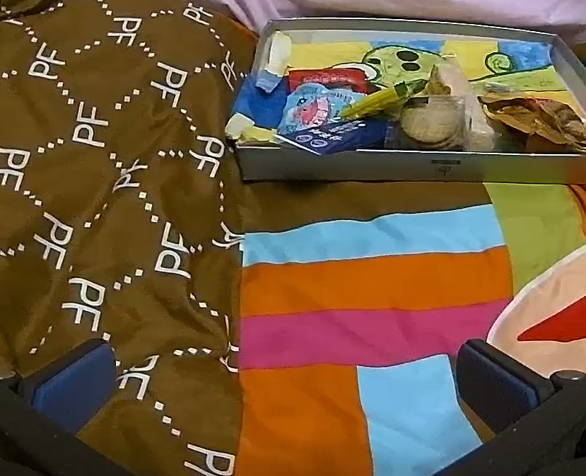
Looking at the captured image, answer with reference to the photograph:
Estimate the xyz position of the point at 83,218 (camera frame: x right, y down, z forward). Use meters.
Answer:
(-0.142, -0.012, 0.340)

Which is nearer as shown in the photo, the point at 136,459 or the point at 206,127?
the point at 136,459

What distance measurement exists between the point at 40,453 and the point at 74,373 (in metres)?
0.046

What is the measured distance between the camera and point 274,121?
46.4cm

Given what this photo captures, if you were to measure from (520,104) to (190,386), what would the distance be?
0.356m

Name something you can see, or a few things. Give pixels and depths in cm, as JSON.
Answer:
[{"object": "shallow grey cardboard tray", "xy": [436, 172], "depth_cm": 40.0}, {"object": "blue packet", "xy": [330, 136], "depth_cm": 37.4}, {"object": "yellow-green wrapper", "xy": [379, 101], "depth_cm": 39.2}, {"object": "striped cartoon bedspread", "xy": [372, 281], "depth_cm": 35.0}]

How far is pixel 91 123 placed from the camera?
0.370 meters

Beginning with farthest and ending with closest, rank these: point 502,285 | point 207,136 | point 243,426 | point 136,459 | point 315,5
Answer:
point 315,5 → point 207,136 → point 502,285 → point 243,426 → point 136,459

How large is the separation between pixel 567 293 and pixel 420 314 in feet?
0.387

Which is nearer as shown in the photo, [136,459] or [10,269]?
[136,459]

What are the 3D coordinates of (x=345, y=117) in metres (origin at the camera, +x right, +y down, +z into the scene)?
(0.041, -0.094, 0.406)

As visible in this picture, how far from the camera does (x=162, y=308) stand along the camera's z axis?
31.1cm

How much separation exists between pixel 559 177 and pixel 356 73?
0.235 metres

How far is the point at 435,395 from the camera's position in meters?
0.296

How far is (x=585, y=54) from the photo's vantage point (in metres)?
0.519

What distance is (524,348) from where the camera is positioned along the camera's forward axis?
1.047ft

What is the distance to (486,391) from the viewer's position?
11.8 centimetres

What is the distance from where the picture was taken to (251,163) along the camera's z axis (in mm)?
413
